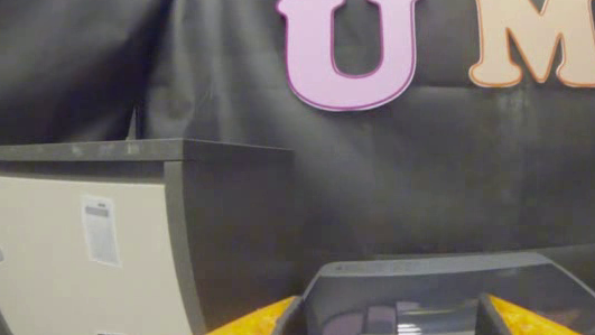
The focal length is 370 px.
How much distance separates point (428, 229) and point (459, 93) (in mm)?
295

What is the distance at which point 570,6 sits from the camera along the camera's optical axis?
0.514m

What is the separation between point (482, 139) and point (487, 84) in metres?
0.118

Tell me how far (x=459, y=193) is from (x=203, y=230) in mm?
515

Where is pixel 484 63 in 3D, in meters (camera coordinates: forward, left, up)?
(0.580, -0.331, 0.222)

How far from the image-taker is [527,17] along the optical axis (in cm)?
54.5

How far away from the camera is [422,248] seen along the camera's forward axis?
643mm

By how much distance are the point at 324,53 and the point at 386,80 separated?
0.450ft

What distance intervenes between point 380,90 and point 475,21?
0.240 m

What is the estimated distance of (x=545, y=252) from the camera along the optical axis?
1.871 ft

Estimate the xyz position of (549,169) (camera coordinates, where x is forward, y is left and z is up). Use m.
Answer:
(0.560, -0.458, -0.007)

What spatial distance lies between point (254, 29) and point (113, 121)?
382 millimetres

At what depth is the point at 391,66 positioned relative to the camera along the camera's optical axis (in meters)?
0.636

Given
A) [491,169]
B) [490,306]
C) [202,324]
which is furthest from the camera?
[491,169]

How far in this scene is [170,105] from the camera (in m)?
0.775

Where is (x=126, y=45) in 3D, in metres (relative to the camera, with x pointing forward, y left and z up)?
(0.717, 0.403, 0.295)

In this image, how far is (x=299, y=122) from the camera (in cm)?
70.6

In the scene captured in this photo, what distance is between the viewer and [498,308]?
115mm

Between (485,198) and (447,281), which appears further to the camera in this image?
(485,198)

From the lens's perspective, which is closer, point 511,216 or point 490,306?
point 490,306

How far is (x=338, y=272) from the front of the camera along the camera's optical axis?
520 mm

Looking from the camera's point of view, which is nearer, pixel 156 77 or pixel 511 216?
pixel 511 216

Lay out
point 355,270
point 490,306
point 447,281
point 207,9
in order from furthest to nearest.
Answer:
point 207,9 → point 355,270 → point 447,281 → point 490,306
